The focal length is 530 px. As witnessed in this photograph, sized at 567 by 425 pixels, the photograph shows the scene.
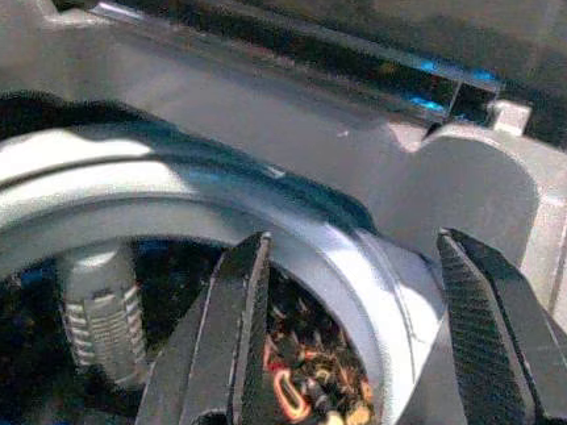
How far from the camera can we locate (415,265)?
35.6 centimetres

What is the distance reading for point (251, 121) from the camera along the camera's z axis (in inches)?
13.19

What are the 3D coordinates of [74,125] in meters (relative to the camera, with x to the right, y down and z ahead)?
(-0.191, -0.080, 0.487)

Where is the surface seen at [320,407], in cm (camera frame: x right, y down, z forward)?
(4.1, 21.5, 60.7)

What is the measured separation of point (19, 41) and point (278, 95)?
20.9 centimetres

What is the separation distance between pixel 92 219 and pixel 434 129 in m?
0.329

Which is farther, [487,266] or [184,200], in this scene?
[184,200]

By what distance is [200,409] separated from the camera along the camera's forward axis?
0.232 feet

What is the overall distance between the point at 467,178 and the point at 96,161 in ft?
1.046

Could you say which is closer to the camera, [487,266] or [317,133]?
[487,266]

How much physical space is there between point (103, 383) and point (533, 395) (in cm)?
62.3

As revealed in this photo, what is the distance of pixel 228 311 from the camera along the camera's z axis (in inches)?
3.35

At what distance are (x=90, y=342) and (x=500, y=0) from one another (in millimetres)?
513

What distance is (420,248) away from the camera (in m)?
0.306

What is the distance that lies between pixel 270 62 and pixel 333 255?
6.44 inches

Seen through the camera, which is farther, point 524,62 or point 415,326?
point 415,326

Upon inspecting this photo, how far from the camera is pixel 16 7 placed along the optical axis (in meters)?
0.372

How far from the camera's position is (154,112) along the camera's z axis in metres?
0.389

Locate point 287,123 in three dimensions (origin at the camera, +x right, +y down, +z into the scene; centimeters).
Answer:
(0.3, -5.4, 32.0)

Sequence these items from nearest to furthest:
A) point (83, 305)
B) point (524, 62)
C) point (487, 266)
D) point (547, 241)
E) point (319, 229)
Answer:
1. point (487, 266)
2. point (547, 241)
3. point (524, 62)
4. point (319, 229)
5. point (83, 305)

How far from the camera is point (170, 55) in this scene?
341mm

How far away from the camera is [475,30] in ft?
0.839

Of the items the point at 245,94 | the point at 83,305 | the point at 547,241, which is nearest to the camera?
the point at 547,241
